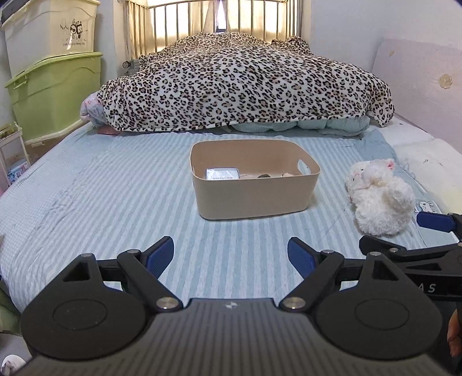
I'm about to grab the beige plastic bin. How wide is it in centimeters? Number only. 28.3
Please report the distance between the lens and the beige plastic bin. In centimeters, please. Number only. 46.1
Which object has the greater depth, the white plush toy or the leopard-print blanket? leopard-print blanket
